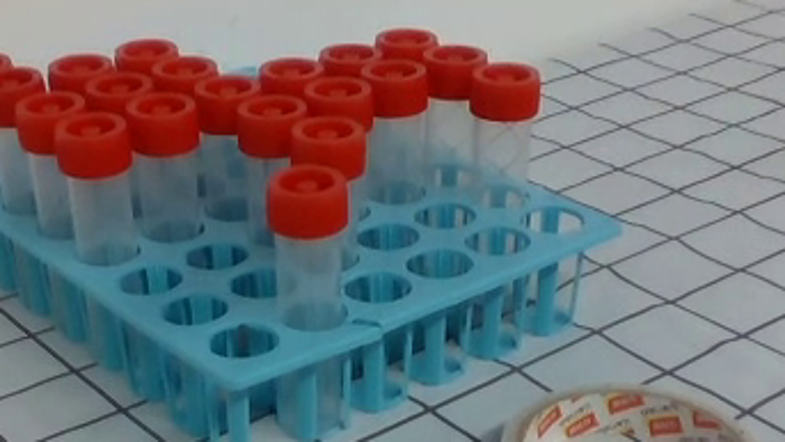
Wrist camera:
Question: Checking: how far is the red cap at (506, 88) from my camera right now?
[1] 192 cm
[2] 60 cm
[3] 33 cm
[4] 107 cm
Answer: 2

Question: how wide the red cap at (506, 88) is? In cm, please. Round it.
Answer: 3 cm

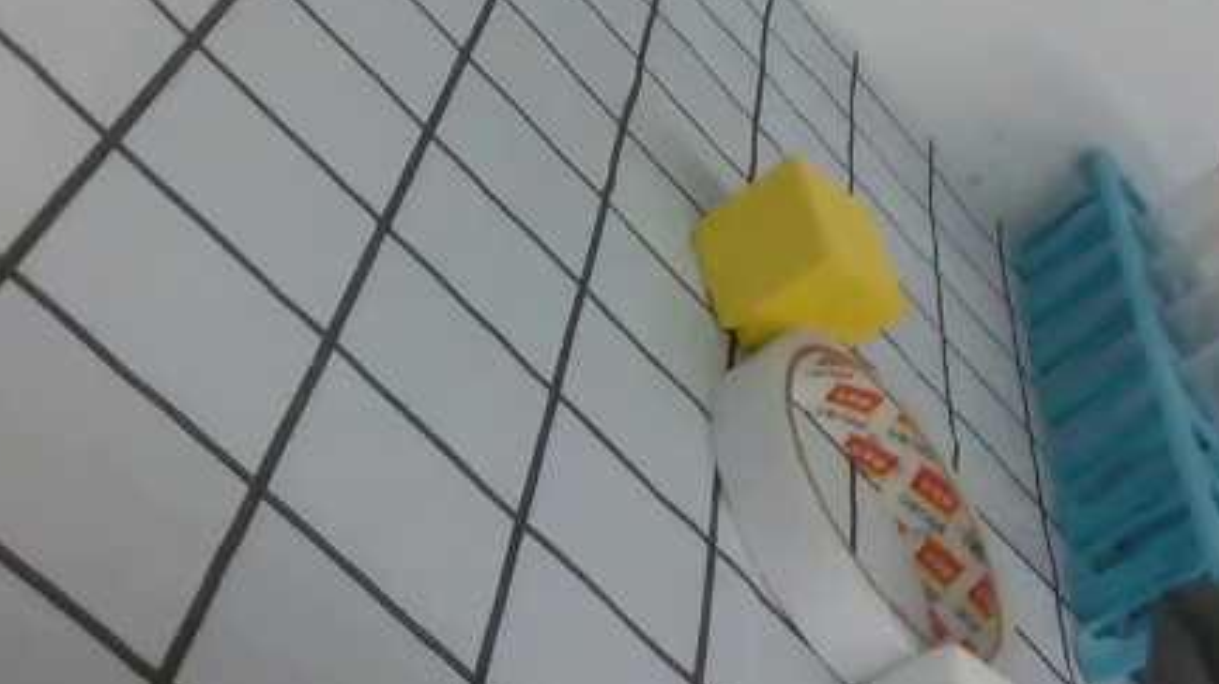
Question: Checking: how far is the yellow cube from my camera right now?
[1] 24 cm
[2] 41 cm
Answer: 2

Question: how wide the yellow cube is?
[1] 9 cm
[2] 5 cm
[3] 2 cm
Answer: 2

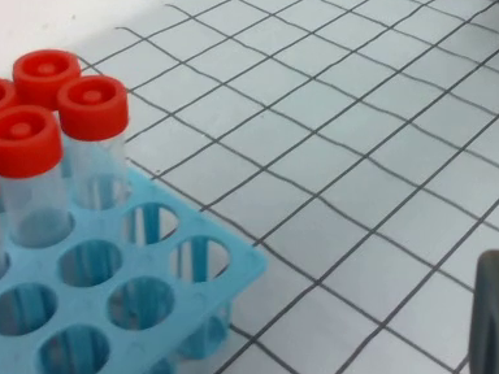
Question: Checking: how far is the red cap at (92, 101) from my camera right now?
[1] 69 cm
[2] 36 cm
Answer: 2

